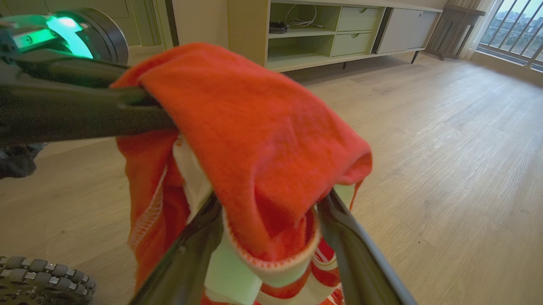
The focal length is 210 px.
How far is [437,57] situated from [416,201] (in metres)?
2.835

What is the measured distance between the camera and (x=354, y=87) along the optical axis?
1.591 meters

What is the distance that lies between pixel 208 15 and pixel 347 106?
1.009 metres

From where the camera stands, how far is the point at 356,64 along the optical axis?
205.2 cm

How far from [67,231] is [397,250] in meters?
0.991

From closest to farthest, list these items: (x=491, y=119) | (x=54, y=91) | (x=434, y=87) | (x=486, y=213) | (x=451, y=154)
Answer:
(x=54, y=91) → (x=486, y=213) → (x=451, y=154) → (x=491, y=119) → (x=434, y=87)

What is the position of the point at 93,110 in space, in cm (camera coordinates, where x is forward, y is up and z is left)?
(7.0, 1.4, 6.1)

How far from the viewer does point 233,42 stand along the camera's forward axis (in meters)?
1.343

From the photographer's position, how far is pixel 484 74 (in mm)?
2252

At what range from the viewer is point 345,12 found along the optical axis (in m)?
1.310

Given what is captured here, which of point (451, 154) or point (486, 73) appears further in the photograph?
point (486, 73)

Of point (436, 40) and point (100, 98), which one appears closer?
point (100, 98)

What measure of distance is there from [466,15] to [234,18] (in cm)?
295.9

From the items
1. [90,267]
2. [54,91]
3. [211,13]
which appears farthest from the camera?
[211,13]

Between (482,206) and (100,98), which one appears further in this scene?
(482,206)

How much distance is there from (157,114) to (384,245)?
0.727 m

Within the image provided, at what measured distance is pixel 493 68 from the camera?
253.8 centimetres

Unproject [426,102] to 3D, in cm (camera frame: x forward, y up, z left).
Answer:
(149.6, 36.5, -112.2)

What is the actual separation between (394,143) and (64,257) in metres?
1.334

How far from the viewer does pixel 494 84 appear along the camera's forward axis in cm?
201.3

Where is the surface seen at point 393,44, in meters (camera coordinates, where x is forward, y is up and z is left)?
(1.764, 0.924, -1.041)

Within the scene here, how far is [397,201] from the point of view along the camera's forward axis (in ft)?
2.506

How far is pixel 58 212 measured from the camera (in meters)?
0.653
